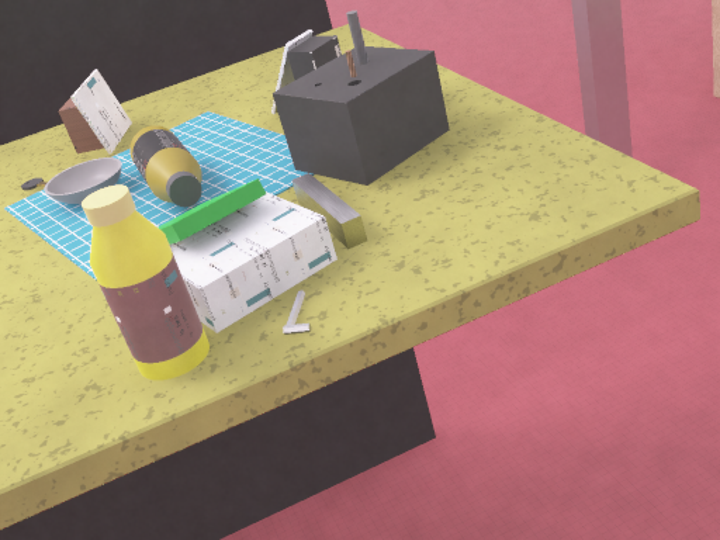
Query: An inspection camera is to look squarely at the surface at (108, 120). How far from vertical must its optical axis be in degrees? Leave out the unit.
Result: 78
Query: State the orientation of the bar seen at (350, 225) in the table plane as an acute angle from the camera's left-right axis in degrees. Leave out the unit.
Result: 65
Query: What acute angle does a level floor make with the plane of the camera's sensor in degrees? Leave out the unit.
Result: 59
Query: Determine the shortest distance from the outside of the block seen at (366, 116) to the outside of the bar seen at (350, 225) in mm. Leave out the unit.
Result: 29
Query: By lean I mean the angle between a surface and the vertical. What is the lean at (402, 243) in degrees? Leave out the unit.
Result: 90
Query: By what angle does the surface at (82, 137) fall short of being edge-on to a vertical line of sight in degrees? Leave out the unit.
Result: 0
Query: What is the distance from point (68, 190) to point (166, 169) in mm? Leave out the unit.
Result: 172
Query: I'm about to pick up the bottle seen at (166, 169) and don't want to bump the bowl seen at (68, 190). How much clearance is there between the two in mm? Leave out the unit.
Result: 12
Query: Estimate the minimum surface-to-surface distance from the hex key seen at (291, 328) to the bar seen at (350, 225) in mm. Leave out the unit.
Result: 64
